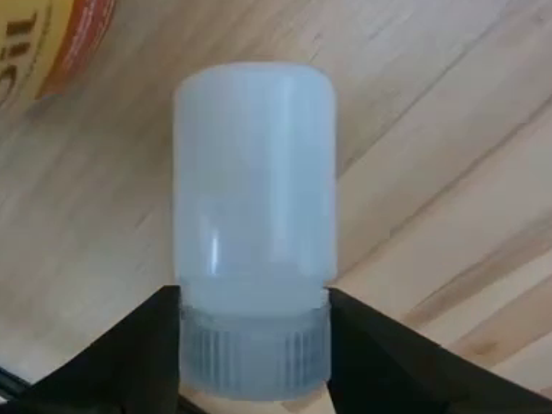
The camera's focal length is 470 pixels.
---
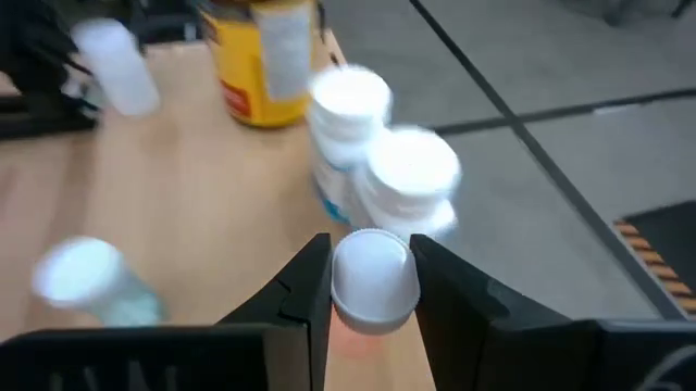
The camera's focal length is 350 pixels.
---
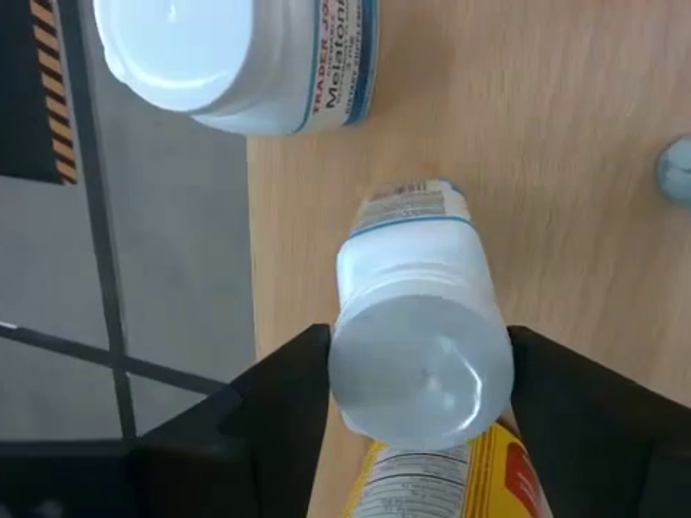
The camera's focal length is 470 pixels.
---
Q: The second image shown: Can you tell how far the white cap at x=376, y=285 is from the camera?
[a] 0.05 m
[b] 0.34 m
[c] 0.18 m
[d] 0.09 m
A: [d]
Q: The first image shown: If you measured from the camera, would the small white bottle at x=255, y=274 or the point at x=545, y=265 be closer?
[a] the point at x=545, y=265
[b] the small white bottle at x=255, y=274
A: [b]
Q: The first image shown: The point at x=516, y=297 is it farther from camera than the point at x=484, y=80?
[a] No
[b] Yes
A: [b]
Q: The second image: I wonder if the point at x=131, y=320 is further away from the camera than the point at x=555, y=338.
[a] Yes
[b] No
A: [a]
